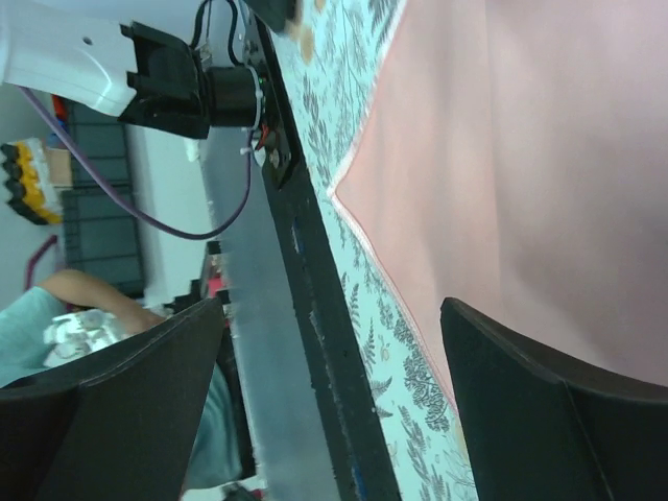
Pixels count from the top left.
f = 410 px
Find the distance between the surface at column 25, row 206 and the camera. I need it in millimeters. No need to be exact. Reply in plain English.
The camera is 2240 mm from the surface at column 25, row 206.
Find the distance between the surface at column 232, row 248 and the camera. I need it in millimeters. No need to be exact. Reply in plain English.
The camera is 737 mm from the surface at column 232, row 248.
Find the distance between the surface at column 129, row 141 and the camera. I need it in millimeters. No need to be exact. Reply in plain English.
The camera is 2434 mm from the surface at column 129, row 141.
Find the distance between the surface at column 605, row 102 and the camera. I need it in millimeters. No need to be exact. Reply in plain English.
The camera is 134 mm from the surface at column 605, row 102.
